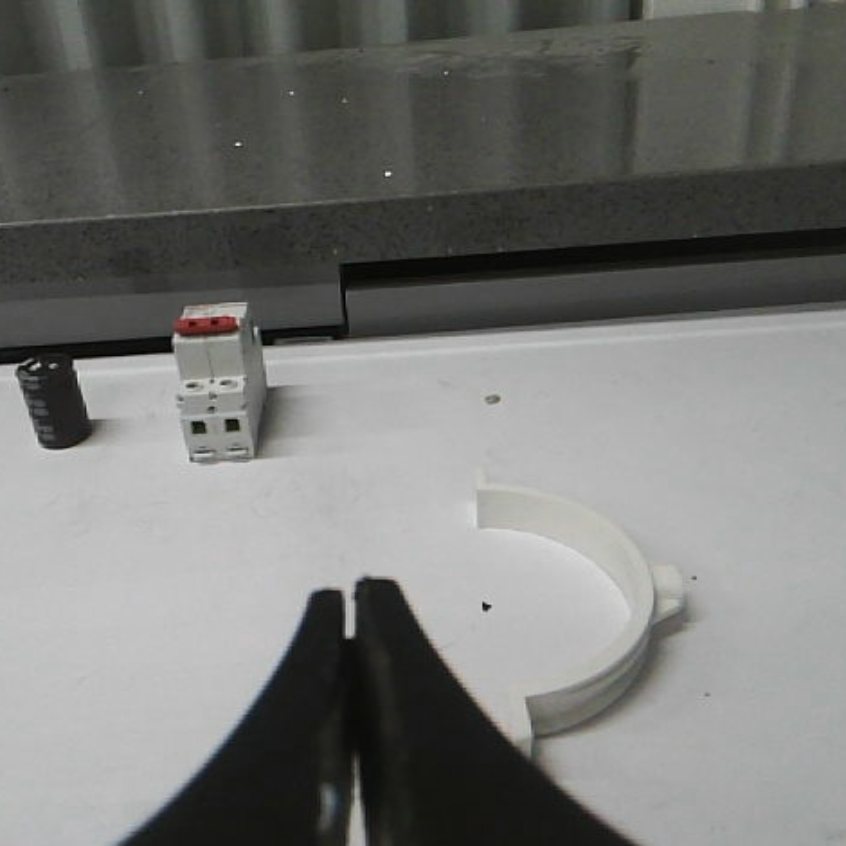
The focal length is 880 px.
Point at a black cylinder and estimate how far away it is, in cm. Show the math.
Pixel: (49, 382)
Endpoints: (40, 355), (68, 444)
Size in pixels = √((68 − 40)² + (444 − 355)²) = 93 px
True size ≈ 5.1 cm
Depth = focal length × true size ÷ size in pixels = 880 × 5.1 ÷ 93 = 48.3 cm
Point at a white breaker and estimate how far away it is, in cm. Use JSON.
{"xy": [216, 342], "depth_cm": 45.0}
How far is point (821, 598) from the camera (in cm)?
34.7
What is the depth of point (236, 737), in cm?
7.9
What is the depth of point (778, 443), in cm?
44.0
